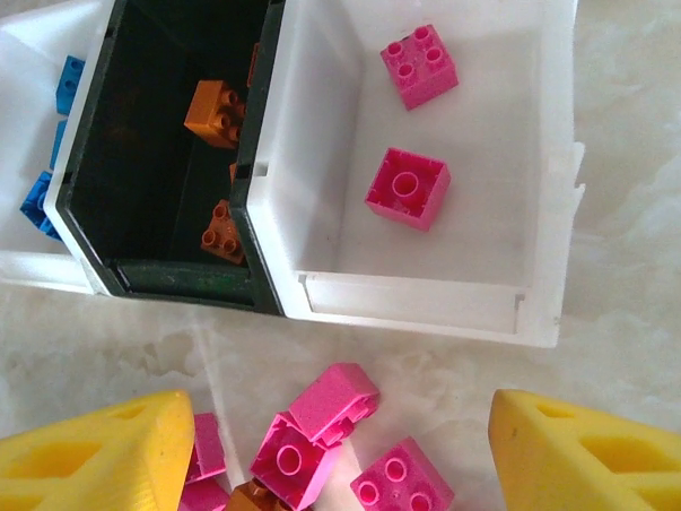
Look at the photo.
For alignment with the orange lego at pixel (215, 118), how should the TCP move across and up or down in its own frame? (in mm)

left 75 millimetres / up 24 millimetres

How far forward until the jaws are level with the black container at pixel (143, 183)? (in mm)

193 millimetres

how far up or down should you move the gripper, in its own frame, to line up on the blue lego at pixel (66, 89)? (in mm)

up 35 millimetres

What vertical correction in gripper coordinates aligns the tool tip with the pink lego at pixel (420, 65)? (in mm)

up 56 millimetres

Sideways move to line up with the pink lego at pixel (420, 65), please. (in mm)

right 44 millimetres

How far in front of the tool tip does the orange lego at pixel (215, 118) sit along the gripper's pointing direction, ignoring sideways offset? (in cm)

20.8 centimetres

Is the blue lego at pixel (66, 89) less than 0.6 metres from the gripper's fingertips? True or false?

true

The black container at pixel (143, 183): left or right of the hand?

left

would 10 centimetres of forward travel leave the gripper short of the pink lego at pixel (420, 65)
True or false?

true

